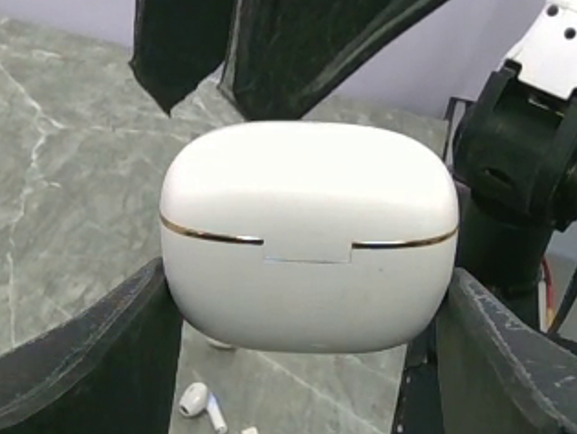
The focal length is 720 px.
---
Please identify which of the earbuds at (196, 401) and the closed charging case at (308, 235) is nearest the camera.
the closed charging case
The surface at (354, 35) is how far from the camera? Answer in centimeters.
about 13.6 cm
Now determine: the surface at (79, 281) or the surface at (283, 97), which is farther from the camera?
the surface at (79, 281)
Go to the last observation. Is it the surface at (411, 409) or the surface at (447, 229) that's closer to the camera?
the surface at (447, 229)
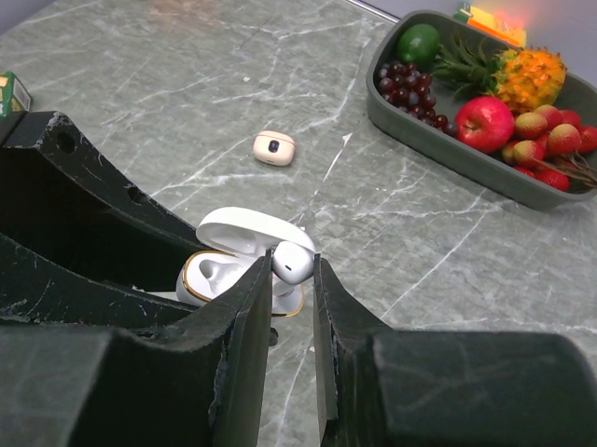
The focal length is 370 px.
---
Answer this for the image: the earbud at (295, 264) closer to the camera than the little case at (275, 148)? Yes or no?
yes
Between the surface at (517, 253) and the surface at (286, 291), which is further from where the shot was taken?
the surface at (517, 253)
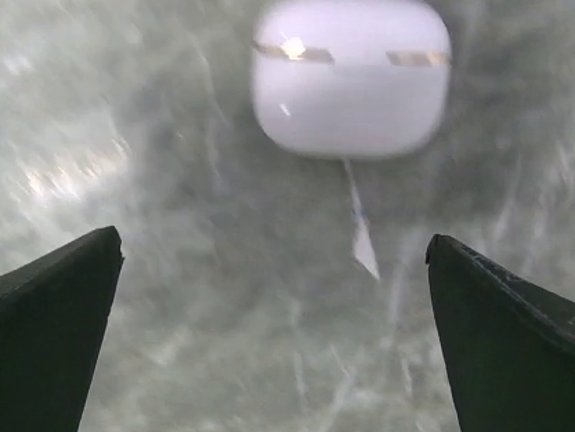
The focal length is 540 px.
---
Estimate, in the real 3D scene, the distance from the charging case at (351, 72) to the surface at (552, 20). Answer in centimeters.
about 6.8 cm
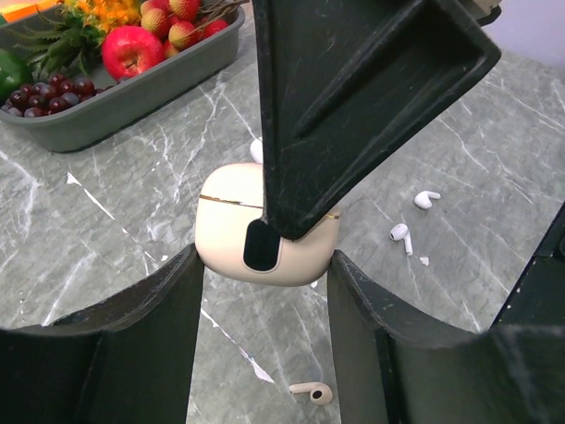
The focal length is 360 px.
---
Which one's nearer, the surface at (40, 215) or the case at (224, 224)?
the case at (224, 224)
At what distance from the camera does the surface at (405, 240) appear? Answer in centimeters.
about 34.4 cm
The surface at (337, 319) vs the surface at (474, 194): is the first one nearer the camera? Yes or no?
yes
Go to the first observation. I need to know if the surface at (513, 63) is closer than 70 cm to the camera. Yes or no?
yes
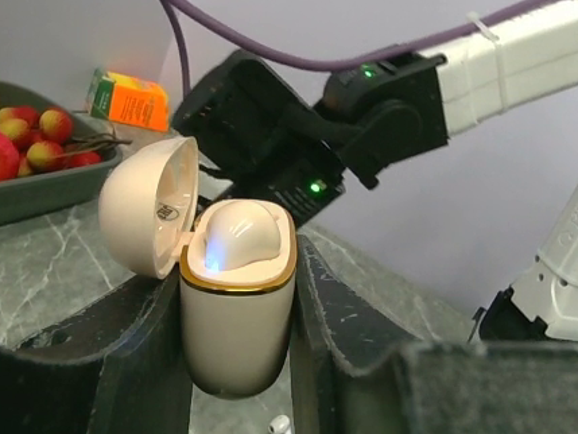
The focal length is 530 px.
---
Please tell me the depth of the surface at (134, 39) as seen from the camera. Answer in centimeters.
about 92.1 cm
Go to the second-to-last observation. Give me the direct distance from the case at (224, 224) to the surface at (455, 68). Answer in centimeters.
about 8.5 cm
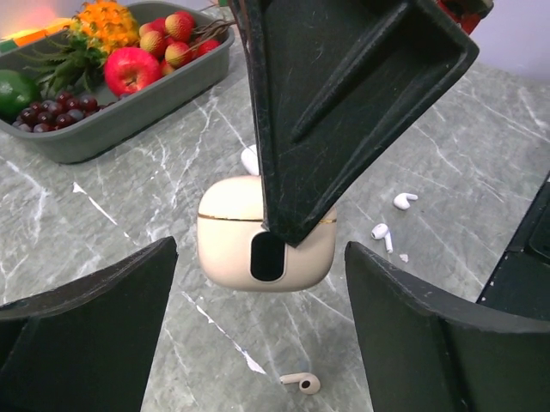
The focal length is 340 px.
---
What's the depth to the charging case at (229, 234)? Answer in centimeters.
about 11.9 cm
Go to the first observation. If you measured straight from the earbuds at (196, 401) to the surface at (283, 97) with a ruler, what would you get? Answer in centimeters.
about 28.4 cm
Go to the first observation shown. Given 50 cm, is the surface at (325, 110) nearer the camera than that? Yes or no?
no
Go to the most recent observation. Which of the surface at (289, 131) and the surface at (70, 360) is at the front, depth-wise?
the surface at (70, 360)
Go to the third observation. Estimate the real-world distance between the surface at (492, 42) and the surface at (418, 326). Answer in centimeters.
about 10.5 cm
